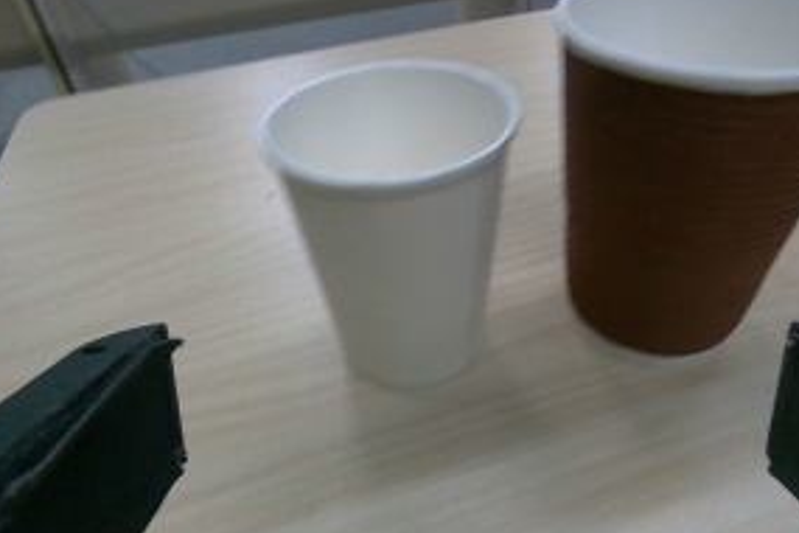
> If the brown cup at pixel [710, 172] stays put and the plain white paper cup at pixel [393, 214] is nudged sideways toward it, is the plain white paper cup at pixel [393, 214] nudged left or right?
right
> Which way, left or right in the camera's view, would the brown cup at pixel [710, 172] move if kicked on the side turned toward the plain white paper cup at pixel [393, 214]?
right
